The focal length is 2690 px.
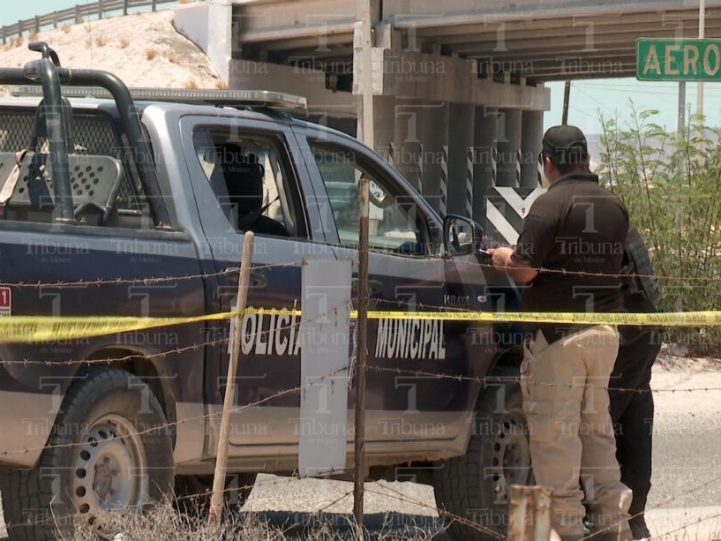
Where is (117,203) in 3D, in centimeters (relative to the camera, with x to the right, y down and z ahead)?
(-111, -31, 1227)

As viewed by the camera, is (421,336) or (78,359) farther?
(421,336)

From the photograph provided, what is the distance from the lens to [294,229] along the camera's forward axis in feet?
43.8

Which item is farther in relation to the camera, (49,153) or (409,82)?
(409,82)

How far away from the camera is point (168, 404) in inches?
453

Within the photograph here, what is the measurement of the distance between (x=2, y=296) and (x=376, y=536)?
4250 millimetres

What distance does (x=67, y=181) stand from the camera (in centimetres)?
1134

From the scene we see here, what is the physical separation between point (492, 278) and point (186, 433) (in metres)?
3.49

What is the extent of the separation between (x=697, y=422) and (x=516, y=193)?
741 cm

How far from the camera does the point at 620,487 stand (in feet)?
42.1

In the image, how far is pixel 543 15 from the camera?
68.3 m

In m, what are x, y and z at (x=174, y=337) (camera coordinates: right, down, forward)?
(-0.79, 0.28, 11.39)

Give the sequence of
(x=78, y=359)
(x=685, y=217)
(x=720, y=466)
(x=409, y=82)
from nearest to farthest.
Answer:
(x=78, y=359)
(x=720, y=466)
(x=685, y=217)
(x=409, y=82)

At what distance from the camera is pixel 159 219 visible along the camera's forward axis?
39.1 feet

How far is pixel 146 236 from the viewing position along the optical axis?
1129 centimetres

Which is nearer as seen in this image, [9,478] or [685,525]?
[9,478]

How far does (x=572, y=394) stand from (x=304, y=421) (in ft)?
4.61

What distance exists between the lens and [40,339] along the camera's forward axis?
10.1m

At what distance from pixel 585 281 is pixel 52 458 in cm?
339

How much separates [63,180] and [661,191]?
18982 mm

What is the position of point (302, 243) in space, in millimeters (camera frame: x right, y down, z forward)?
(-281, -132, 12955)

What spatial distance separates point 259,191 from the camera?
13.9 meters

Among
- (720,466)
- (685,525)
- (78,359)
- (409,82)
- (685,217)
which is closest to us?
(78,359)
